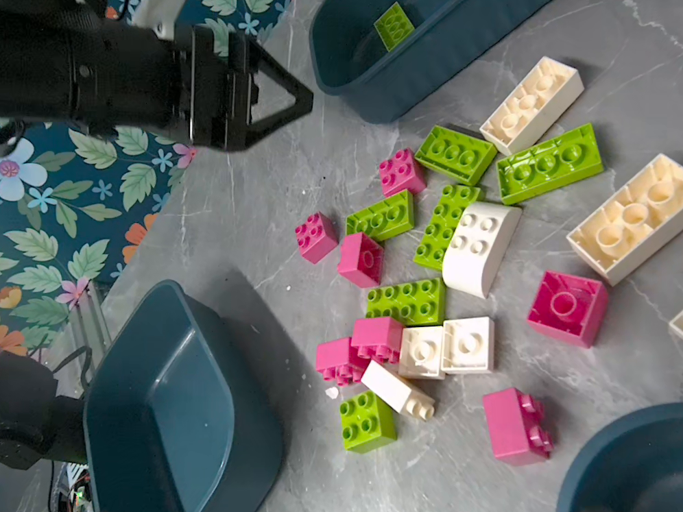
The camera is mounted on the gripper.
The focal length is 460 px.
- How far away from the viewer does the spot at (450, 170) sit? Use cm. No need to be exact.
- 37 centimetres
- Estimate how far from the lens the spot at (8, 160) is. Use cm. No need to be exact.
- 68 centimetres
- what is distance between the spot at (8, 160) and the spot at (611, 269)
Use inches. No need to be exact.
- 30 inches
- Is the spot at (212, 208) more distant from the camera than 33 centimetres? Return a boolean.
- True
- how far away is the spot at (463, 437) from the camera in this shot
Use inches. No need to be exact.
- 11 inches
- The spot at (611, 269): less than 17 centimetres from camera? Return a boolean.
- False
